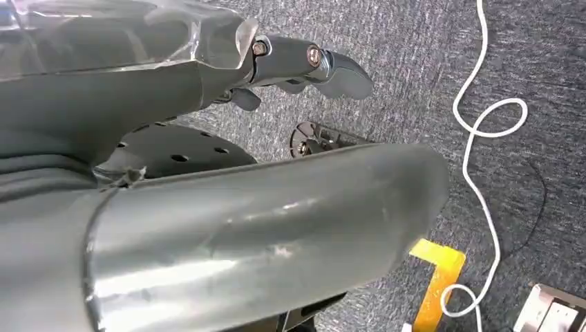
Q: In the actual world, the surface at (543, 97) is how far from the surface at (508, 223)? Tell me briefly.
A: Estimated: 24.4 cm.
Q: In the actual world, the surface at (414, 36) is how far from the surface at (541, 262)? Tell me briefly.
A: Estimated: 51.3 cm.
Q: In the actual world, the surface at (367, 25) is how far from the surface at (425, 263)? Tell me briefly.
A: Estimated: 54.1 cm.
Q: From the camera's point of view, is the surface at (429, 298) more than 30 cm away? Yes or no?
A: yes
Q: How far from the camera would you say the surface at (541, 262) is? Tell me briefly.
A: It's roughly 57.3 cm from the lens.
